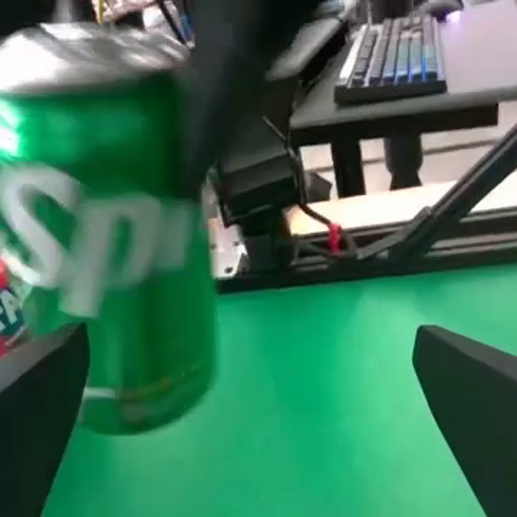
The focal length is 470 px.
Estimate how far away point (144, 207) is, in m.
0.110
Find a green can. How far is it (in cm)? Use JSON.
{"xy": [73, 101], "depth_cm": 9.7}
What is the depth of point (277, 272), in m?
0.490
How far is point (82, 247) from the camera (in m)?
0.111
